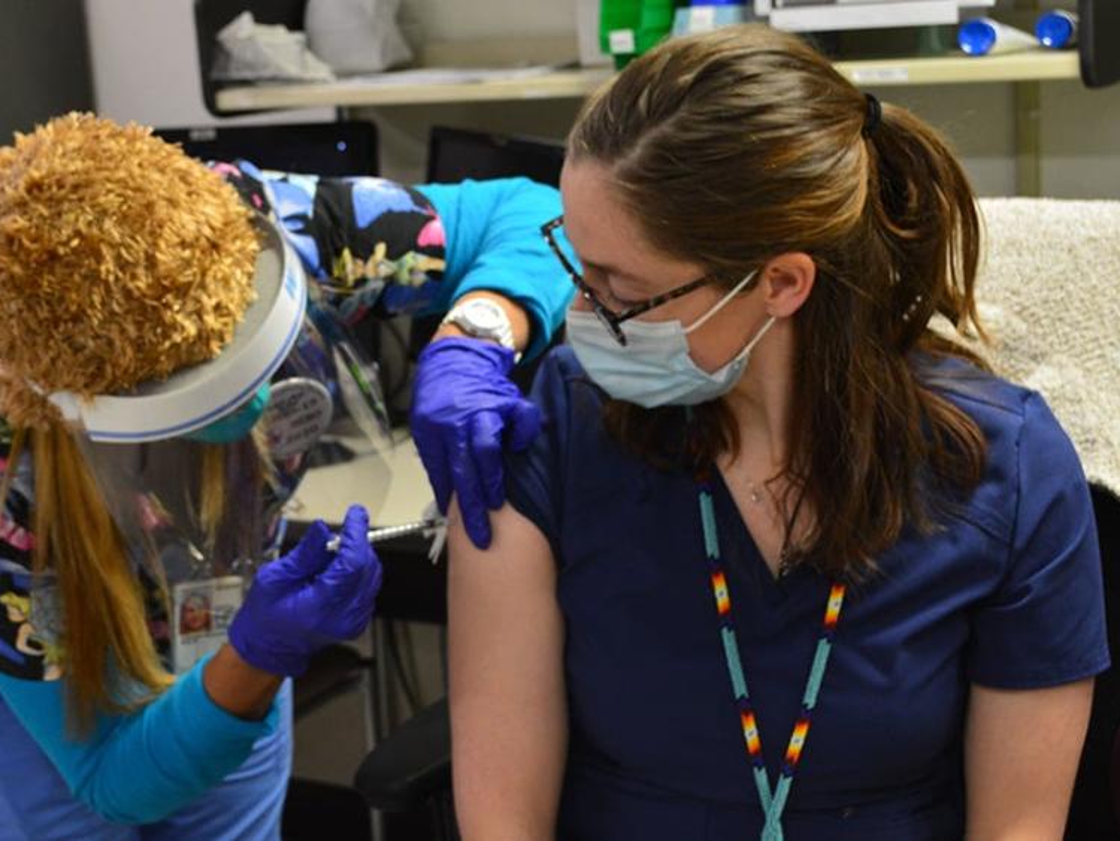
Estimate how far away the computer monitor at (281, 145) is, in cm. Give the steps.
Opposite edges: (155, 132), (377, 132)
Actual size ~ 36.4 cm
Size in pixels = 377 - 155 = 222 px
Focal length ~ 1640 px
Distance from the camera = focal length * actual size / size in pixels = 1640 * 36.4 / 222 = 268.9 cm
